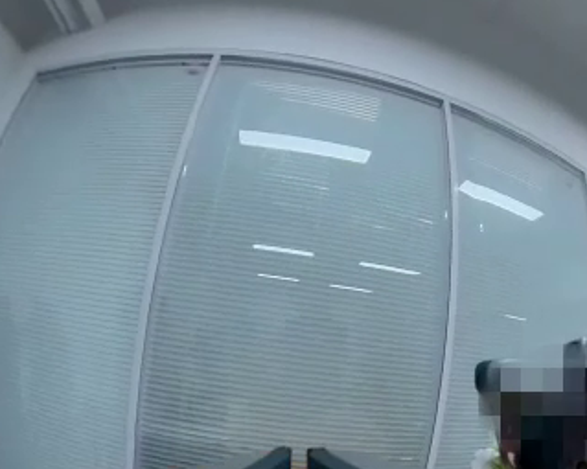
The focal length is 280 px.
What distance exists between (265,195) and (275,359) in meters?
0.581

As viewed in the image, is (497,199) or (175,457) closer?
(175,457)

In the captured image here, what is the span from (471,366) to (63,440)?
1.585 meters

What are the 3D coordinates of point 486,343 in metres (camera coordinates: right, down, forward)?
(0.768, 0.381, 0.905)

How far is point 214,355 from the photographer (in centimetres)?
82.1

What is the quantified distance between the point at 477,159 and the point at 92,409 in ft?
6.228

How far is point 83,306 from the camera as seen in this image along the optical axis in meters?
0.828

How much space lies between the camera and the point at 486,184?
3.819ft

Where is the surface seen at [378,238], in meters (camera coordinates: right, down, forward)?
(0.308, 0.006, 1.012)

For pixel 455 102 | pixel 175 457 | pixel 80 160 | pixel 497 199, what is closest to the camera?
pixel 175 457

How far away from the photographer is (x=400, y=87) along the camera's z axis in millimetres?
1288

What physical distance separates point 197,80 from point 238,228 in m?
0.768

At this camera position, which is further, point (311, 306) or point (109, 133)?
point (109, 133)

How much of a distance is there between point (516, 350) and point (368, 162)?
0.985 m

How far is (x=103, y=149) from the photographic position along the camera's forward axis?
1054 millimetres

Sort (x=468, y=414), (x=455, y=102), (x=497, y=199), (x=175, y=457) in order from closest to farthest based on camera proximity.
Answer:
(x=175, y=457), (x=468, y=414), (x=497, y=199), (x=455, y=102)

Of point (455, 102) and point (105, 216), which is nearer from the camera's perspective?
point (105, 216)

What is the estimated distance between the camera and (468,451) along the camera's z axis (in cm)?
74.2

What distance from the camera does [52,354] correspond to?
752 millimetres

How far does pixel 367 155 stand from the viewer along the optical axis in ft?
3.723

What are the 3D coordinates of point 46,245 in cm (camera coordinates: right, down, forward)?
(-95.9, -1.8, 89.2)

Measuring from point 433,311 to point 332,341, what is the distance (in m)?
0.401

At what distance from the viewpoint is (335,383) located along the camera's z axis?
81.7cm
